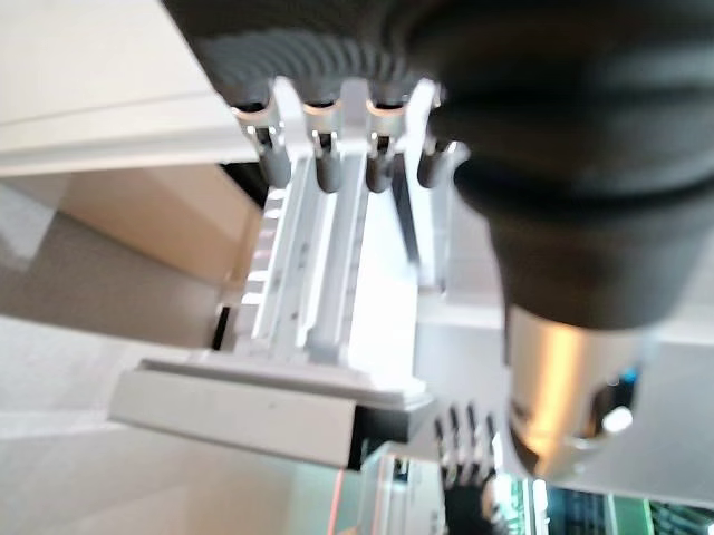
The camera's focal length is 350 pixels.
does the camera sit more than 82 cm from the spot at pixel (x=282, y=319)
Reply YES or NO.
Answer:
NO.
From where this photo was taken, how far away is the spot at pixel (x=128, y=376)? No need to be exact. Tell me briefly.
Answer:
The spot at pixel (x=128, y=376) is at a depth of 27 cm.
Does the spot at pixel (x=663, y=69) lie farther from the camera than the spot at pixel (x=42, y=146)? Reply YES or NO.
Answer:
NO.
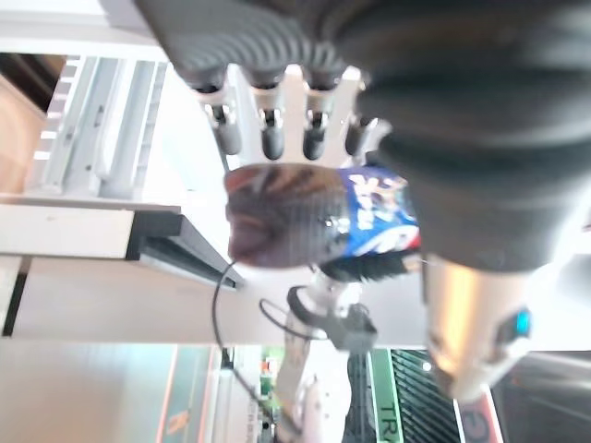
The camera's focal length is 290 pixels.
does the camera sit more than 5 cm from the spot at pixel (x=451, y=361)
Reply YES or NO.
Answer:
YES.
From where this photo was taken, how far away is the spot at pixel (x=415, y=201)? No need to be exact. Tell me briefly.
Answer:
The spot at pixel (x=415, y=201) is at a depth of 7 cm.
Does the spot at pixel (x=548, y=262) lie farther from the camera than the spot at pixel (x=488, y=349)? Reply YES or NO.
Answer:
NO.
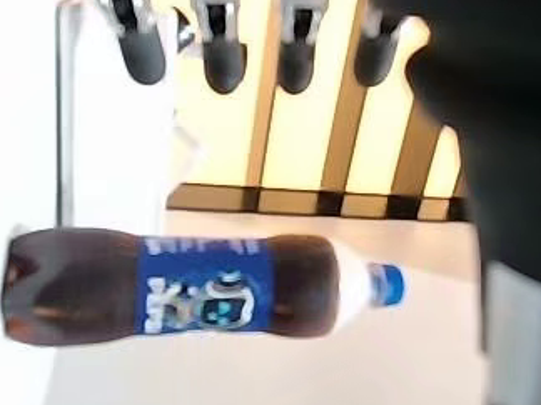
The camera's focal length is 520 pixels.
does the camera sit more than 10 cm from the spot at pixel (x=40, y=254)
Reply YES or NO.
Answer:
YES.
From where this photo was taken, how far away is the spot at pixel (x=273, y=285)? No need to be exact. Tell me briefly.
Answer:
The spot at pixel (x=273, y=285) is at a depth of 30 cm.
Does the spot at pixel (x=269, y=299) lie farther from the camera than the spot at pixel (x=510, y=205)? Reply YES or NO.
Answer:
YES.
